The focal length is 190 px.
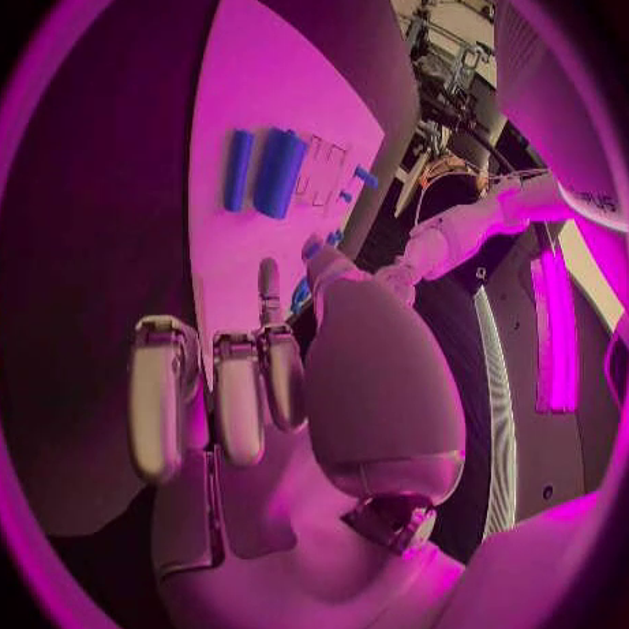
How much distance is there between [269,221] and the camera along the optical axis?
0.623 ft

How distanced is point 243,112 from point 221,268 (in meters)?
0.113

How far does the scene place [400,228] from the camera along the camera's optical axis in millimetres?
1894

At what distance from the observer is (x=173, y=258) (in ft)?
0.386

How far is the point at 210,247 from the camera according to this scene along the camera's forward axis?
0.140 m

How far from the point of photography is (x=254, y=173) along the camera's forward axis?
135 millimetres

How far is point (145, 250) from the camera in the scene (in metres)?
0.092

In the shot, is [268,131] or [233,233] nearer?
[268,131]

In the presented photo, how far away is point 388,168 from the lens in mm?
487

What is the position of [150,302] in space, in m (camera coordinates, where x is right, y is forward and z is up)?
(-0.135, 0.116, 0.008)

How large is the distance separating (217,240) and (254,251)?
5.7 cm

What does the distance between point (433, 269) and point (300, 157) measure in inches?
15.53

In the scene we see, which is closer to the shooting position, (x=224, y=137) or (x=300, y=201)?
(x=224, y=137)

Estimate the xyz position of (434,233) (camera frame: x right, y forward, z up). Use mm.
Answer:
(282, 367, 150)

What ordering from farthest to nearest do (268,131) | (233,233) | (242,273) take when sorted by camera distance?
(242,273) → (233,233) → (268,131)

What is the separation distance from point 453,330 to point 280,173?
2.224 m

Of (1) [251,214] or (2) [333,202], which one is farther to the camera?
(2) [333,202]

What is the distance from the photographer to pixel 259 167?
13.5 centimetres

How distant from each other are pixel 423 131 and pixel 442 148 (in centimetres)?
18.2

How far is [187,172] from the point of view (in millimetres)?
89

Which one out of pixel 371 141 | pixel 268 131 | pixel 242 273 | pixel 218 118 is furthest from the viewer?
pixel 371 141

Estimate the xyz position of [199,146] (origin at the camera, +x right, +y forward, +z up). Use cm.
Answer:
(-7.1, 8.4, 8.5)

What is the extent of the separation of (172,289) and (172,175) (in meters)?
0.081
